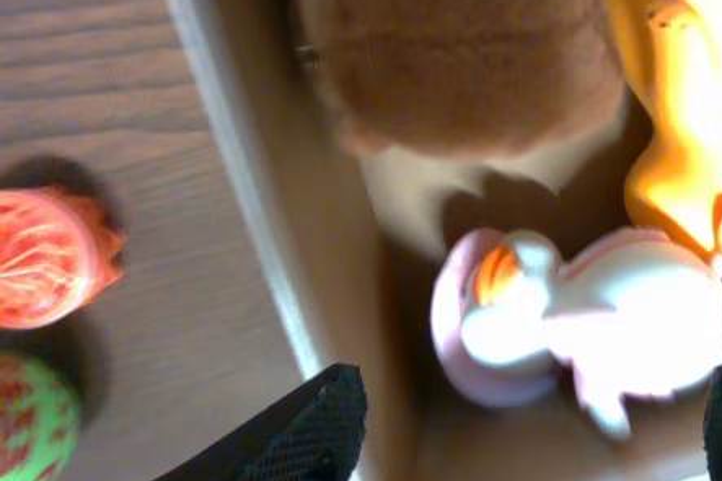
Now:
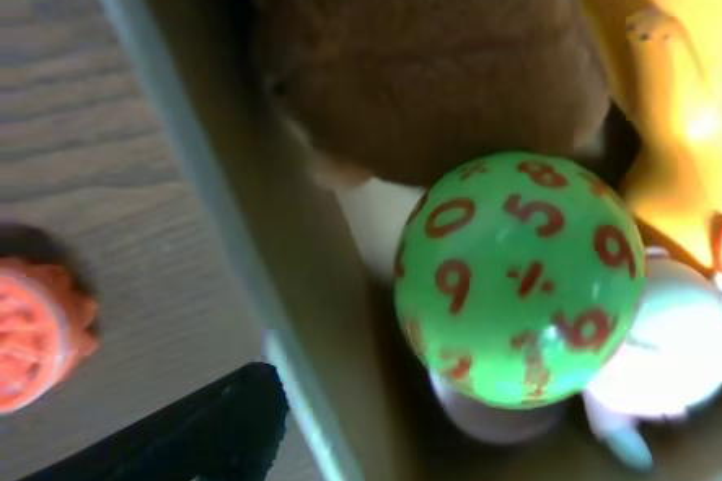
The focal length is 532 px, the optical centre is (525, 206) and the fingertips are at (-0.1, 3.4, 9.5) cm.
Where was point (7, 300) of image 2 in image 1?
[43, 225]
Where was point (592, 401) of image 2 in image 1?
[578, 374]
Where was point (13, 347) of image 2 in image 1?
[46, 266]
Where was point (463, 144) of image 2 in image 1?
[476, 126]
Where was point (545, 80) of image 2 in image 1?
[558, 71]
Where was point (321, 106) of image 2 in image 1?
[349, 81]
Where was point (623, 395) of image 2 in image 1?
[608, 370]
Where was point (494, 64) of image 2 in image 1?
[509, 54]
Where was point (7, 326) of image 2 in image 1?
[40, 248]
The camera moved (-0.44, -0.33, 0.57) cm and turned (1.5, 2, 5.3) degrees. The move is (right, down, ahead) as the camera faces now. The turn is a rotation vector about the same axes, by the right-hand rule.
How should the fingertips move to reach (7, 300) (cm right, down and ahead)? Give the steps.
Same point in image 1: (43, 225)
Lens distortion: small
With the camera's turn undone = (43, 225) rotated by (-1.5, -2, -5.3) degrees = (12, 287)
Disparity in y = 287 - 300 = -13 px
Pixels from centre = 287 - 206 = 81 px
Depth = (focal length × move down - pixels from centre × move ahead) / disparity = (532 × (-0.33) - 81 × 0.57) / (-13) = (-175.56 - 46.17) / (-13) = -221.73 / (-13) = 17.1 cm
Right of the camera ≈ -16.9 cm
Down from the camera ≈ 3.1 cm
Offset = (right, down, depth) - fingertips = (-16.9, 3.1, 17.1) - (-0.1, 3.4, 9.5) = (-16.8, -0.3, 7.6) cm
Would the fingertips close on that exact spot? no
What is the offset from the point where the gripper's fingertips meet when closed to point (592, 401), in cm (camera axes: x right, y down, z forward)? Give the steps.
Same point in image 1: (578, 374)
Lens distortion: small
With the camera's turn undone = (578, 374) rotated by (-1.5, -2, -5.3) degrees = (576, 384)
Disparity in y = 384 - 401 = -17 px
Pixels from centre = 384 - 206 = 178 px
Depth = (focal length × move down - pixels from centre × move ahead) / disparity = (532 × (-0.33) - 178 × 0.57) / (-17) = (-175.56 - 101.46) / (-17) = -277.02 / (-17) = 16.3 cm
Right of the camera = (x - centre x) × depth / focal length = (592 - 525) × 16.3 / 532 = 2.1 cm
Down from the camera = (y - centre y) × depth / focal length = (401 - 206) × 16.3 / 532 = 6.0 cm
Offset = (right, down, depth) - fingertips = (2.1, 6.0, 16.3) - (-0.1, 3.4, 9.5) = (2.2, 2.6, 6.8) cm
Would the fingertips close on that exact spot? no
